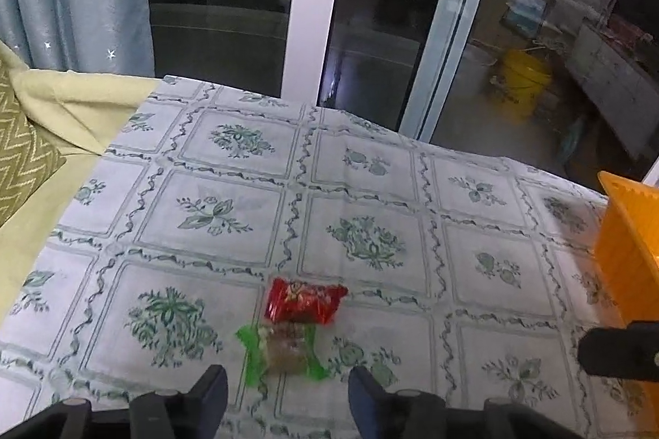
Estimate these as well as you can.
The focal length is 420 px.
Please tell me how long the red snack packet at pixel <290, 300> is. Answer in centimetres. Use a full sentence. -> Taking its longest dimension, the red snack packet at pixel <290, 300> measures about 3.8 centimetres.
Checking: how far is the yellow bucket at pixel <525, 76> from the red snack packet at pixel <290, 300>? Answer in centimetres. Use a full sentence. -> A string stretched from the yellow bucket at pixel <525, 76> to the red snack packet at pixel <290, 300> would measure 242.4 centimetres.
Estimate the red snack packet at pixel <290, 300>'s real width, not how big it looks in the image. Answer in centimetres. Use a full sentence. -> The estimated width of the red snack packet at pixel <290, 300> is 2.2 centimetres.
